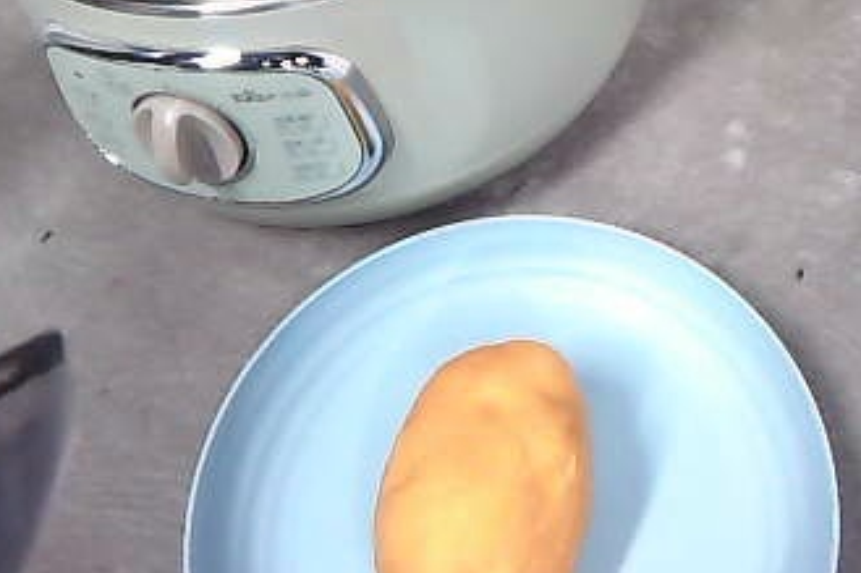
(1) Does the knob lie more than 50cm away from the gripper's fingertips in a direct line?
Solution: Nope
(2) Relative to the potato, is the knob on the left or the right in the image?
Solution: Left
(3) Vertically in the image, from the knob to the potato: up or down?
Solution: Down
